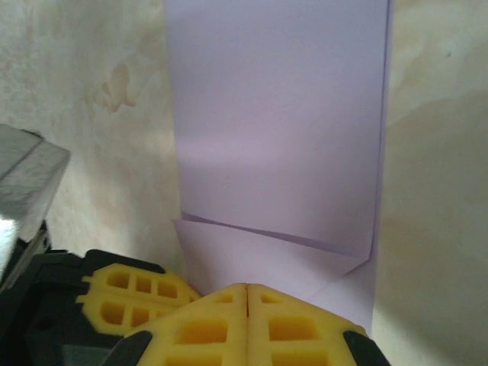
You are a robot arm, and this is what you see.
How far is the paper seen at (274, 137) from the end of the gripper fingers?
About 5.6 cm straight-line.

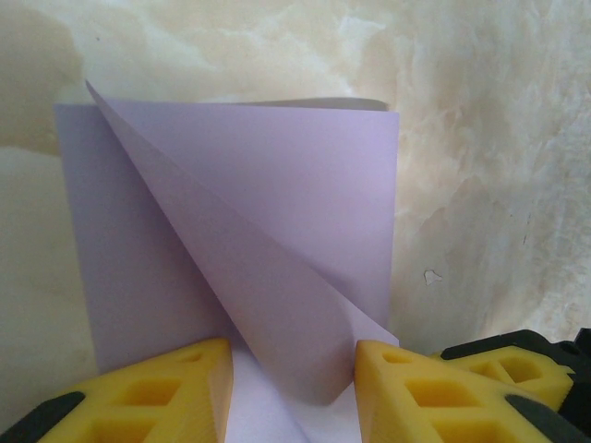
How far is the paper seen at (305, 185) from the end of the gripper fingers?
About 4.7 cm straight-line.

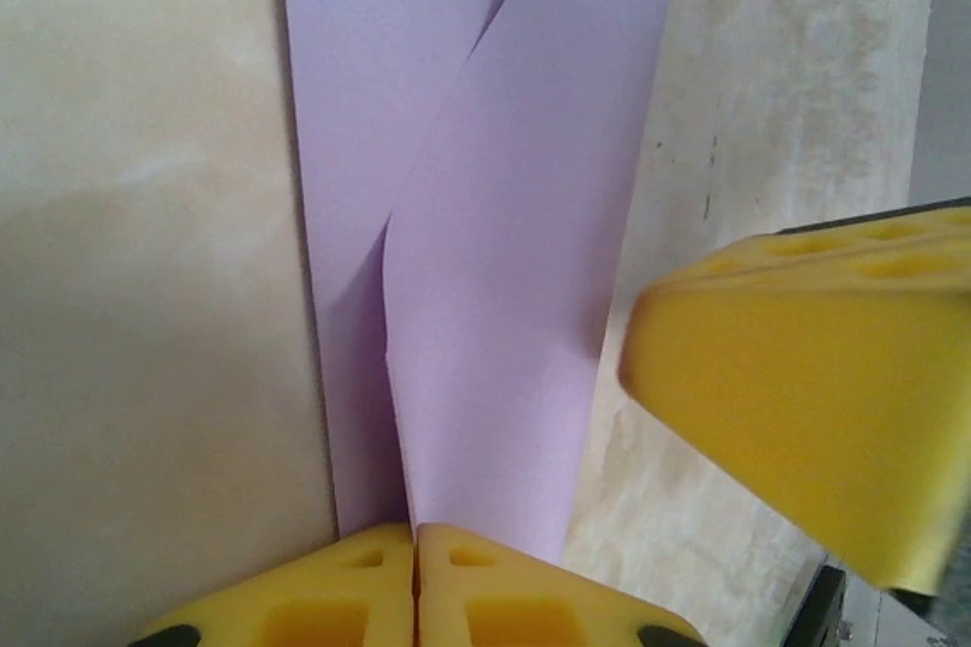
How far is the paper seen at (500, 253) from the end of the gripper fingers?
About 4.5 cm straight-line.

